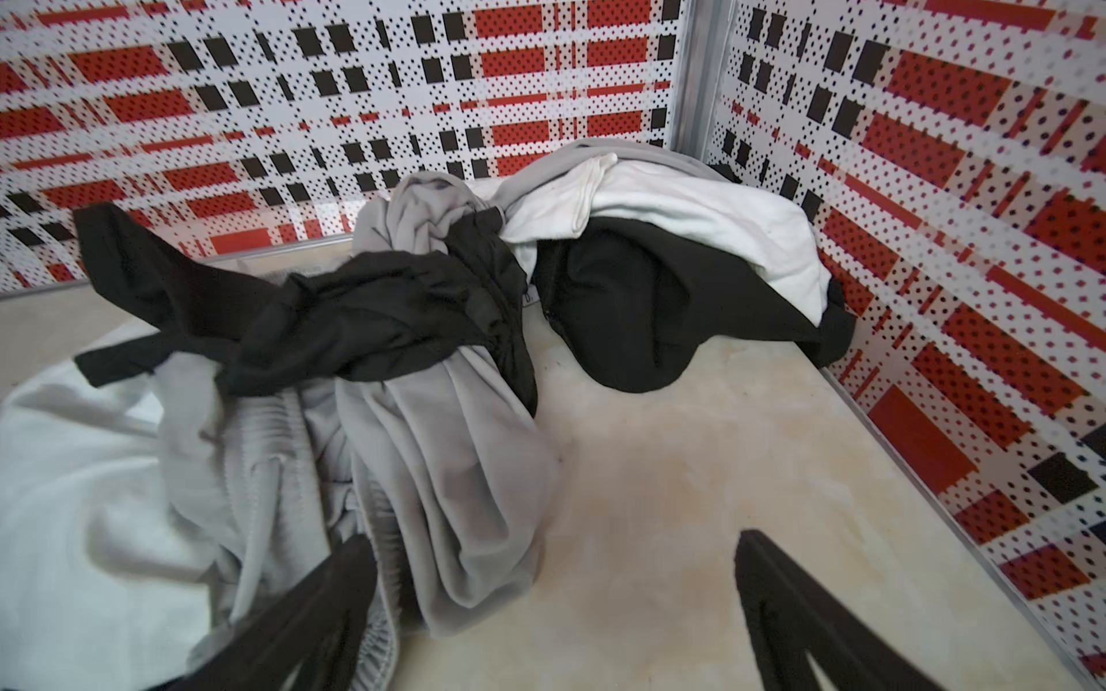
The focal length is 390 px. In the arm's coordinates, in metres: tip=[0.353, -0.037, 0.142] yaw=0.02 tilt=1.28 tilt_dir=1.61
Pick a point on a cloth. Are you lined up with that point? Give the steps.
Cloth: at (639, 291)
Where the gripper would land, going straight down: (567, 665)
Gap right in the picture: about 0.059 m
Gap up in the picture: about 0.200 m
Picture right, in the arm's axes = (cos(yaw), sin(yaw)) = (cos(0.02), sin(0.02)) = (1.000, 0.020)
Picture up, in the arm's axes = (-sin(yaw), cos(yaw)) = (-0.020, 1.000)
Move = gap right * picture right + gap up * picture up = 0.059 * (1.000, 0.020) + 0.200 * (-0.020, 1.000) = (0.055, 0.201) m
Goal = tip + move = (0.353, -0.037) + (0.055, 0.201) = (0.408, 0.164) m
Distance to move = sqrt(0.055^2 + 0.201^2) = 0.208 m
Lined up (within 0.02 m)? 0.208 >= 0.02, so no
